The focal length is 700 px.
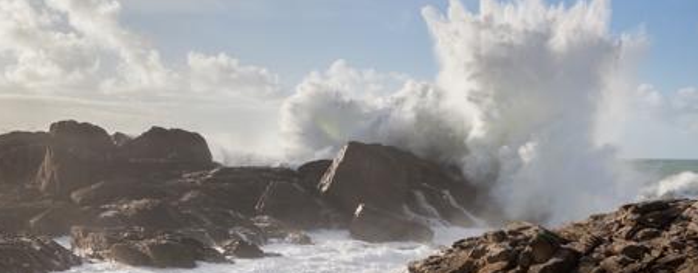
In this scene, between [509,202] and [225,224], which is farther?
[509,202]

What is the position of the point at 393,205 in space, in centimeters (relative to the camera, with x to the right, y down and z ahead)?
(232, 362, 3650)

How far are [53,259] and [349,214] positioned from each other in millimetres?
14421

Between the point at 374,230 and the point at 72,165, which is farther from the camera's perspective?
the point at 72,165

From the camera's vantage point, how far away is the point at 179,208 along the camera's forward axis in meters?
33.4

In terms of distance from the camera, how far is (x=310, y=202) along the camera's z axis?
36.0 meters

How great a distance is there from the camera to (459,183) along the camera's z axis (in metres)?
42.4

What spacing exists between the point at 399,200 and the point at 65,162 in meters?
17.8

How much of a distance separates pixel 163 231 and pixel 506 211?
19.5 metres

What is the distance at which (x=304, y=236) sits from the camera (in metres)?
30.9

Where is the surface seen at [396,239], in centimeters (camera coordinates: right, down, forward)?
(213, 463, 3127)

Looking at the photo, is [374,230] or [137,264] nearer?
[137,264]

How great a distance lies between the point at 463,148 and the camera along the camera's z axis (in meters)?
47.5

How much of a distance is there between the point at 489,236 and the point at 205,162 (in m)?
31.4

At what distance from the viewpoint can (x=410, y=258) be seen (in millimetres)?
26768

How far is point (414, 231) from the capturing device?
31616 millimetres

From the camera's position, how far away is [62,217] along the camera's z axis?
3240cm

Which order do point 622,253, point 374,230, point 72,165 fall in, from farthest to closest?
point 72,165 > point 374,230 > point 622,253

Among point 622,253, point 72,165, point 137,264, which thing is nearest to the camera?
point 622,253

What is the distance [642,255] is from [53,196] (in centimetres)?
3136

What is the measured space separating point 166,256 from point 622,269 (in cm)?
1749

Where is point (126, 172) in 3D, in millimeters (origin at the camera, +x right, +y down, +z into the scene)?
(-12301, 2026, 39517)

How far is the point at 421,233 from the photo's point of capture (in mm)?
31646
